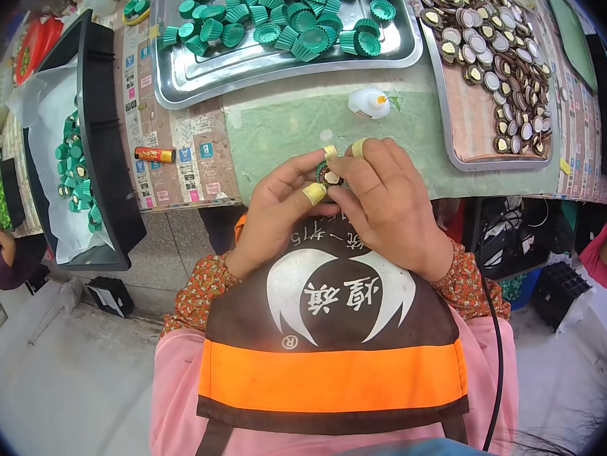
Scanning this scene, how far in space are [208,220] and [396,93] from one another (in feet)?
1.45

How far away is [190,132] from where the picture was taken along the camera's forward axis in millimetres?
283

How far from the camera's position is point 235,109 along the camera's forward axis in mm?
267

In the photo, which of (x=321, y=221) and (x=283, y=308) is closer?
(x=283, y=308)

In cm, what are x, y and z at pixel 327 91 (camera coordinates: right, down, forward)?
(3.0, -16.6, 24.9)

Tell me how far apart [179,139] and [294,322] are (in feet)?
0.95

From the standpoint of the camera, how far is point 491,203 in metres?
0.49

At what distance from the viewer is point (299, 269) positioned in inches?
9.61

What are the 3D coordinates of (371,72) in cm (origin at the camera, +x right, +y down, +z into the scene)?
(8.4, -19.0, 23.1)

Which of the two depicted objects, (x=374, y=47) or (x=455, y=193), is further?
(x=455, y=193)

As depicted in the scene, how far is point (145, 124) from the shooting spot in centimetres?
28.2

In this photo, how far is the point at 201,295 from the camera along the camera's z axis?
0.945ft

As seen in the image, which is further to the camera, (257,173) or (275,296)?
(257,173)

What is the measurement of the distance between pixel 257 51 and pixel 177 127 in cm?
15.6

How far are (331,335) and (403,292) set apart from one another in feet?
0.26

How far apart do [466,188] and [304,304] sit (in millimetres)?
279

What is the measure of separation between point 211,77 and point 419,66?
272 mm

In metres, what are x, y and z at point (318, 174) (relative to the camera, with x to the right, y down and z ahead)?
(0.016, -0.056, 0.243)

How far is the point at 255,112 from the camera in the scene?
10.52 inches

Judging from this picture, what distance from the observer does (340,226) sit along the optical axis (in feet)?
0.94

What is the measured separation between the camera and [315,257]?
25.6 centimetres
